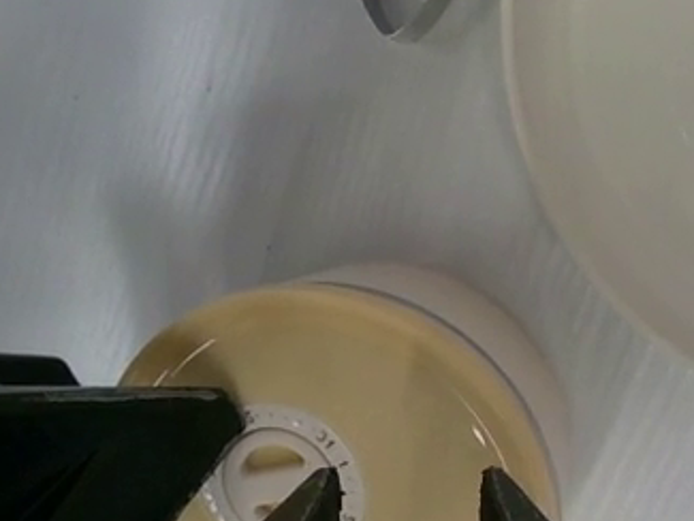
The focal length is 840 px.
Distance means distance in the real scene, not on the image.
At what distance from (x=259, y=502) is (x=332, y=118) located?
11.7 cm

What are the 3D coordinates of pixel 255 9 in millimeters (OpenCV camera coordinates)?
(-26, -73, 261)

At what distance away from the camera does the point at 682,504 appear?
236 mm

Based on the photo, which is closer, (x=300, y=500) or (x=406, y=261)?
(x=300, y=500)

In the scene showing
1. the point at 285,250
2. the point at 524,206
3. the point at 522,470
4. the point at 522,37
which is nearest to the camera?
the point at 522,470

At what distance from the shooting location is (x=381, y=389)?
18.6 centimetres

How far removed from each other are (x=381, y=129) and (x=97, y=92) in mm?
94

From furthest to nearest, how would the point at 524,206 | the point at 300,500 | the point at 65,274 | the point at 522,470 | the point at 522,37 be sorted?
the point at 65,274 → the point at 524,206 → the point at 522,37 → the point at 522,470 → the point at 300,500

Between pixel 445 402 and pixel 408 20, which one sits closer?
pixel 445 402

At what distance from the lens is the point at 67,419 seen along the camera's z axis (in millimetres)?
160

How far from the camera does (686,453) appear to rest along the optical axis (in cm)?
23.4

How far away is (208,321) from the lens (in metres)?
0.196

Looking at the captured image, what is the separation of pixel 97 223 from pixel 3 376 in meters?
0.069

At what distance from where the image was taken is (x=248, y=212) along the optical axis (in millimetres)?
269

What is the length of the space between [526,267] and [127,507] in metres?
0.131

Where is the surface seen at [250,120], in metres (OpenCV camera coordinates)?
(-0.029, -0.042, 0.265)

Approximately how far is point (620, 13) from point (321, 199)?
3.92 inches

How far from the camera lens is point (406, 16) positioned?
9.72 inches

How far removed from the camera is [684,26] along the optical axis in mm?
220

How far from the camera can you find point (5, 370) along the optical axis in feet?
0.774

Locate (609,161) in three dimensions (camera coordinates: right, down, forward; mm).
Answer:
(71, -27, 226)

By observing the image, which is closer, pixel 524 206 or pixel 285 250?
pixel 524 206

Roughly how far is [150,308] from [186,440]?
0.109 metres
